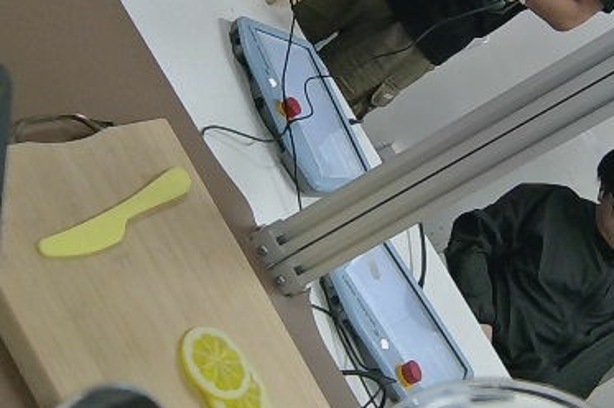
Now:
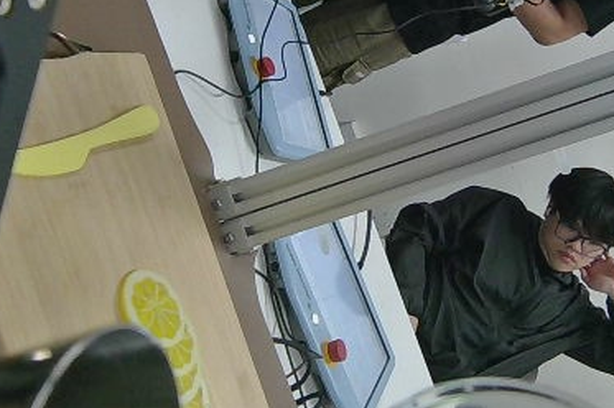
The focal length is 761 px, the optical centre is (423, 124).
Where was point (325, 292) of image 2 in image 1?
[391, 315]
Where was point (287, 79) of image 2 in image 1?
[314, 115]
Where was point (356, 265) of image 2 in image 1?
[416, 284]
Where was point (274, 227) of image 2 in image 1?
[323, 262]
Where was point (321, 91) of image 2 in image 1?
[351, 119]
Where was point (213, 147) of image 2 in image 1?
[250, 194]
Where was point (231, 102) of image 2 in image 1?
[264, 148]
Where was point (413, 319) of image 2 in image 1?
[487, 327]
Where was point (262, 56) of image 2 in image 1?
[286, 97]
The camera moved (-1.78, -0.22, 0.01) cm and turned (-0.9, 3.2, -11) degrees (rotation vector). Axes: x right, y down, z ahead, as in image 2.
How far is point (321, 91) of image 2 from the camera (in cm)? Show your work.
In image 1: (351, 119)
Lens distortion: small
Corrected for the turn = (351, 119) rotated by (0.9, -3.2, 11) degrees = (312, 89)
Disparity in x = 312 - 321 = -9 px, too small to triangulate
Estimated depth ≈ 130.0 cm
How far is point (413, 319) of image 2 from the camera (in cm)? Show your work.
In image 1: (487, 327)
Lens distortion: small
Corrected for the turn = (487, 327) rotated by (0.9, -3.2, 11) degrees = (406, 318)
Disparity in x = 406 - 413 = -7 px, too small to triangulate
Estimated depth ≈ 170.4 cm
